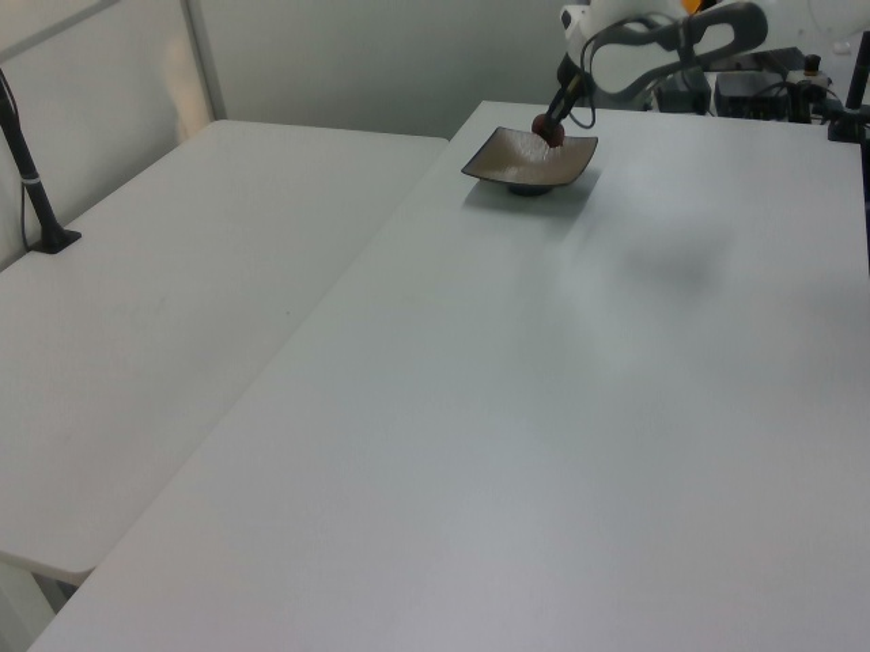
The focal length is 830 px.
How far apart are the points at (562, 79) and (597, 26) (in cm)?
12.1
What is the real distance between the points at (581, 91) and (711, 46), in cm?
31.0
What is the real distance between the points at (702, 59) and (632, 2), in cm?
17.4
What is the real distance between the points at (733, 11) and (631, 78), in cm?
16.1
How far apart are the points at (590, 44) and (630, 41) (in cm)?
14.6
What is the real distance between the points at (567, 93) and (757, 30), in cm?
38.0
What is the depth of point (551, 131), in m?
1.459
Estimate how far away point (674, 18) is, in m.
1.180
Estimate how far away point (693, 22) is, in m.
1.062
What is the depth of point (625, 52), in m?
1.132
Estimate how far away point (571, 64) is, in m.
1.319
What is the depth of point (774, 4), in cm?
100.9
